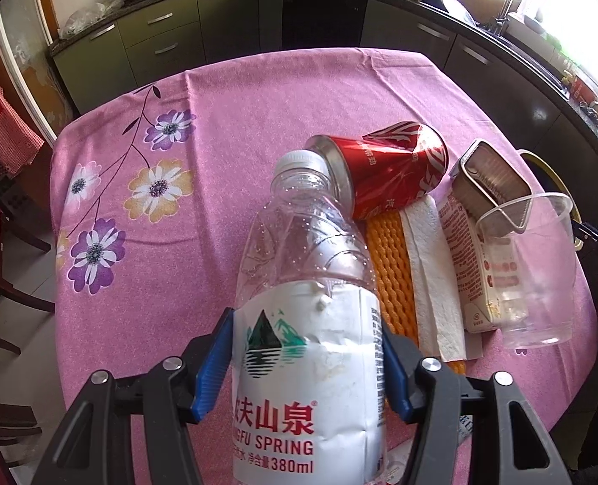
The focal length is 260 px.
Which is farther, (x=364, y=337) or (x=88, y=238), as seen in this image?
(x=88, y=238)

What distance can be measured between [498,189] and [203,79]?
35.3 cm

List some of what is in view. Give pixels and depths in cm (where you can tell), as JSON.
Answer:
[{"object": "pink tablecloth", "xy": [168, 268], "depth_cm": 17.9}, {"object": "clear water bottle", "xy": [304, 235]}, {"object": "open metal tin", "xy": [490, 180], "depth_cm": 17.7}, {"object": "milk carton", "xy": [473, 268], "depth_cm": 15.3}, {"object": "orange foam net", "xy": [390, 277]}, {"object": "paper towel", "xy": [431, 277], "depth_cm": 14.8}]

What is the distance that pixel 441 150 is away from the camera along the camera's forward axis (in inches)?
6.62

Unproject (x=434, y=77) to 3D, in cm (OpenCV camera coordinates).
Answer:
(22.7, -28.1, 33.2)

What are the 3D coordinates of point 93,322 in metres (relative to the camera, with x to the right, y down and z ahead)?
(-0.167, 0.063, 0.155)

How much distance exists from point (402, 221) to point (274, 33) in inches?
66.96

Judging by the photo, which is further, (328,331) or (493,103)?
(493,103)

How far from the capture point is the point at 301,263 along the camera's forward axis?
0.296ft

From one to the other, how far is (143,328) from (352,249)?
6.21 inches

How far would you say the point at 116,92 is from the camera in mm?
1087

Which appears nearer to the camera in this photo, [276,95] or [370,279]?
[370,279]

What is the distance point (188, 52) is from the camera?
118.7 cm

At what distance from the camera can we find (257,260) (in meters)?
0.103

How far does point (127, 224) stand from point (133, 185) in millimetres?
46

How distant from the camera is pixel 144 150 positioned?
0.236 metres

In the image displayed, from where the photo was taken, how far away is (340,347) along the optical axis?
0.075 m

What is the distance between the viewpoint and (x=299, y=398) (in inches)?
2.61
